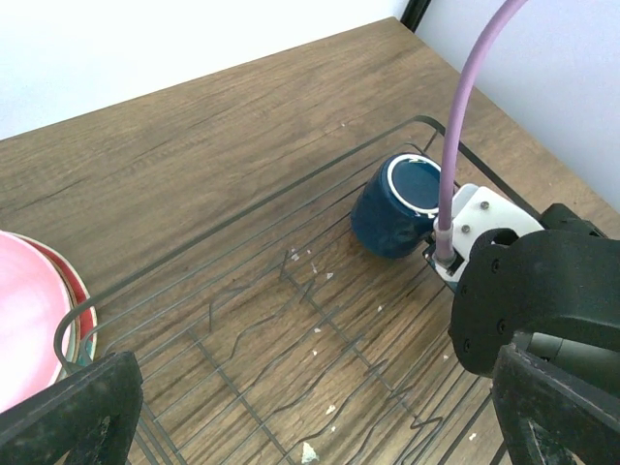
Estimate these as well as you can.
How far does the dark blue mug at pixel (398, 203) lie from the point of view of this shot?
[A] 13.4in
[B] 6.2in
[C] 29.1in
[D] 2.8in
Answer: A
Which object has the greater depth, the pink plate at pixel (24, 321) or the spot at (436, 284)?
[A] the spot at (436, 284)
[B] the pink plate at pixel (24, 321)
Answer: A
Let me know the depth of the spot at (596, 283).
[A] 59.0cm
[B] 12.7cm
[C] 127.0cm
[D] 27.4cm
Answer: B
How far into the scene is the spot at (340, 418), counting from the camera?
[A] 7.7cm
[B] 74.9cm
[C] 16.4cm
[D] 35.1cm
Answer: D
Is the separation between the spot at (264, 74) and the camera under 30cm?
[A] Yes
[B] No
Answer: B
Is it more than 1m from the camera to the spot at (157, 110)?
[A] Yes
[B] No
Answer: B
